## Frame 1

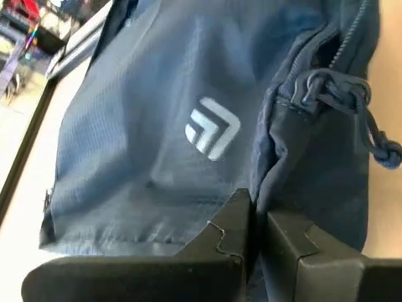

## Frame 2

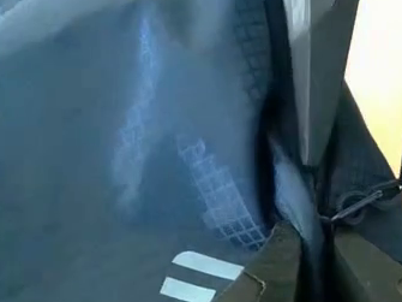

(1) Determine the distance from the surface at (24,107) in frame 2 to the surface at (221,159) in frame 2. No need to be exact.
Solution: 81 mm
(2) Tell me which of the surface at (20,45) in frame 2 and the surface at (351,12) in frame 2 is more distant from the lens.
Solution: the surface at (20,45) in frame 2
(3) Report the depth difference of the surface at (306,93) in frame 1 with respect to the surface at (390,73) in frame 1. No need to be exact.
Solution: -75 mm
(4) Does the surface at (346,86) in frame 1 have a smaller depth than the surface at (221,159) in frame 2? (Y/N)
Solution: Y
